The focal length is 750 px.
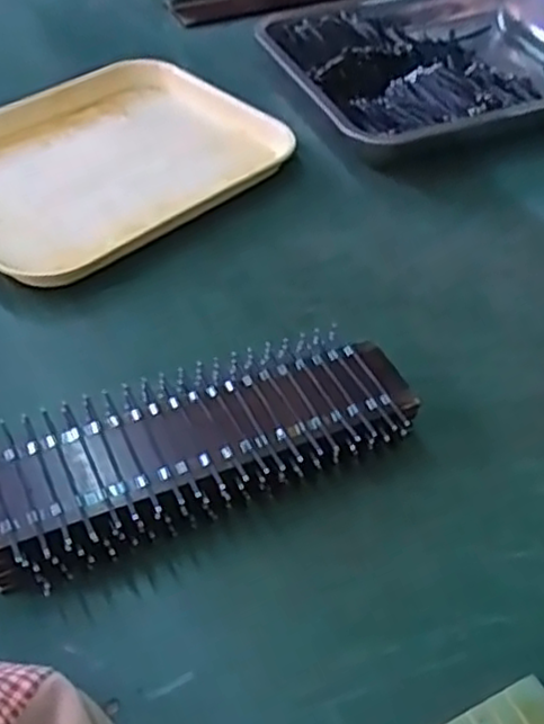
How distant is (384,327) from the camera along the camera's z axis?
1.877 feet

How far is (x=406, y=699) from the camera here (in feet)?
1.212

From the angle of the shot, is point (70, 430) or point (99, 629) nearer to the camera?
point (99, 629)

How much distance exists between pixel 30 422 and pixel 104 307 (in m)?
0.156

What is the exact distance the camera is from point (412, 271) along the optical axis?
24.43 inches

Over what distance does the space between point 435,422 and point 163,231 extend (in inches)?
10.89

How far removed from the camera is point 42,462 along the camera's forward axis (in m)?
0.435

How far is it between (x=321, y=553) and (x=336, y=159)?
16.00 inches

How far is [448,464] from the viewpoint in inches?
18.85

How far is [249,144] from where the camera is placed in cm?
71.4

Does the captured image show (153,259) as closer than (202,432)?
No

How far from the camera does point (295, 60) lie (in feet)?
2.650

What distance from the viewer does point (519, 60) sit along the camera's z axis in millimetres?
913

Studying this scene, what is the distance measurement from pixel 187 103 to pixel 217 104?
0.101 ft

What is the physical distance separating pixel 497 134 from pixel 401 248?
7.40 inches

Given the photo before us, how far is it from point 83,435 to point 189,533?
0.084 m

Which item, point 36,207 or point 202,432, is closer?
point 202,432

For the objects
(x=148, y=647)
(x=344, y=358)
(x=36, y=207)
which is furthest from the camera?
(x=36, y=207)

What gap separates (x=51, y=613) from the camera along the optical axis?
41.5 centimetres

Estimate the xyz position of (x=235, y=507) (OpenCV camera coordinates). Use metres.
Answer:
(-0.021, 0.087, 0.446)

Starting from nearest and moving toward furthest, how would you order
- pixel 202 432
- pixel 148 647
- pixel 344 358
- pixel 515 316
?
pixel 148 647 < pixel 202 432 < pixel 344 358 < pixel 515 316

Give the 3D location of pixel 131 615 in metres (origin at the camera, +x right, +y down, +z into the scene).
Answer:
(-0.079, 0.142, 0.415)

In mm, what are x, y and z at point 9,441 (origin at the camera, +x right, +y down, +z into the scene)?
(-150, 48, 449)
